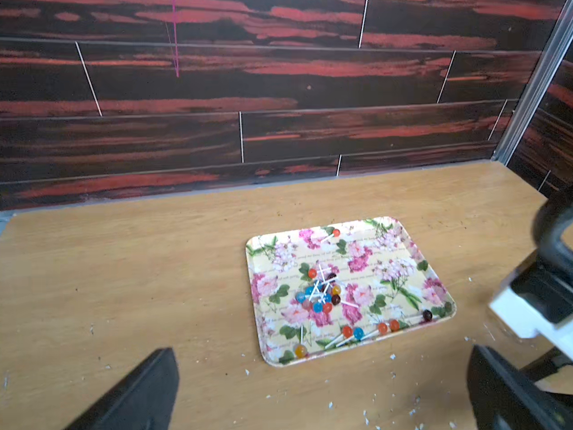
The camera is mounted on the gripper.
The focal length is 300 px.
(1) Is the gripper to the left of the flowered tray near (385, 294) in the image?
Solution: Yes.
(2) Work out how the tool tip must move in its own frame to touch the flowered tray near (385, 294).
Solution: 107 millimetres to the right, 259 millimetres down, 292 millimetres forward.
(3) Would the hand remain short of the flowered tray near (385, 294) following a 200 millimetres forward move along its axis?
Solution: Yes.
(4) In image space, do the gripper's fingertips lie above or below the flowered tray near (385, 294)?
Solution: Below.
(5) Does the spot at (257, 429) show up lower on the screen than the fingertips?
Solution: Yes.
